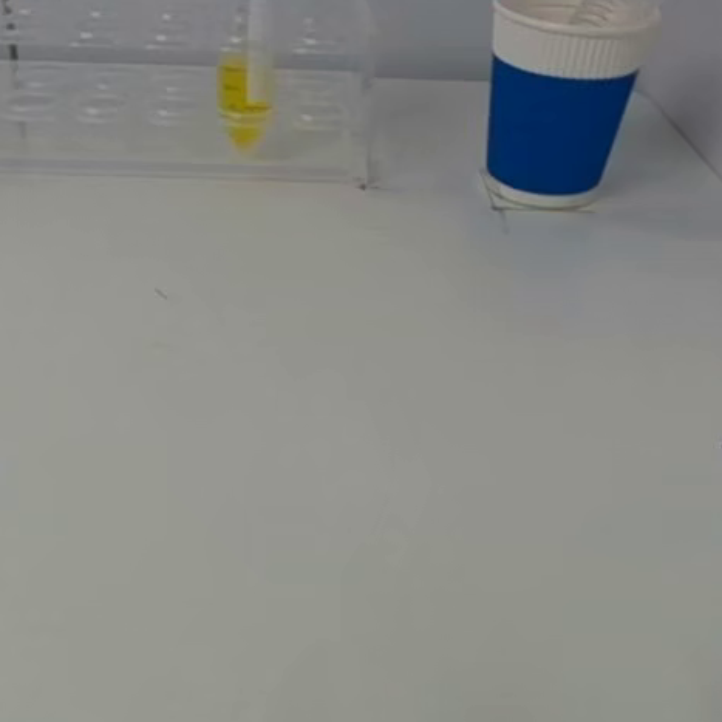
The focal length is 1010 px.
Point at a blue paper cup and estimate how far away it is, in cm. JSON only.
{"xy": [565, 64], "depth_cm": 45.3}
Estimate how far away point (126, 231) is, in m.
0.47
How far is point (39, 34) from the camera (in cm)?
65.6
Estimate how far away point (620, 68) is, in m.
0.46
